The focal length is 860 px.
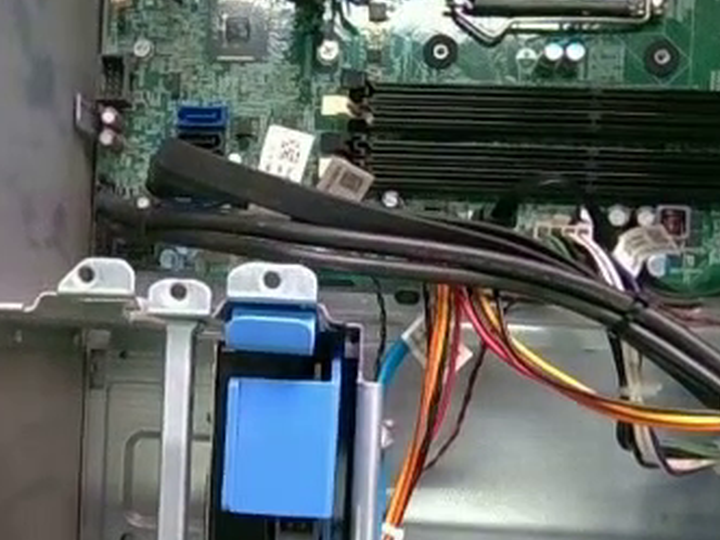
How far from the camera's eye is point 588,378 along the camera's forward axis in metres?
0.324

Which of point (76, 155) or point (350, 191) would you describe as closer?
point (350, 191)

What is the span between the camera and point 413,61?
1.038ft

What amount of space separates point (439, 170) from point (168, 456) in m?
0.173

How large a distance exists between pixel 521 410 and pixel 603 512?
4.8cm

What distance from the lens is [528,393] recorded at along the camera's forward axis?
1.058 feet

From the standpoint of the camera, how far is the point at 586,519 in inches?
12.49

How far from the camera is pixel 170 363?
16.6 centimetres

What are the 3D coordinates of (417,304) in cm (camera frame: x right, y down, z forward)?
(2.0, 1.3, 31.5)

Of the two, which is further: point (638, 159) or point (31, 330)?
point (638, 159)

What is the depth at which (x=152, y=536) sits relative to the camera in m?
0.309

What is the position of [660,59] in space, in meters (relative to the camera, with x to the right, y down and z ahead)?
(0.102, -0.071, 0.318)

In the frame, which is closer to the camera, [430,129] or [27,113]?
[27,113]

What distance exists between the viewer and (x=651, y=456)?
266 mm

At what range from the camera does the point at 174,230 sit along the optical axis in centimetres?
25.2

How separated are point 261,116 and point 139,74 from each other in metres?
0.047

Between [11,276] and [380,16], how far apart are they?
0.160 metres
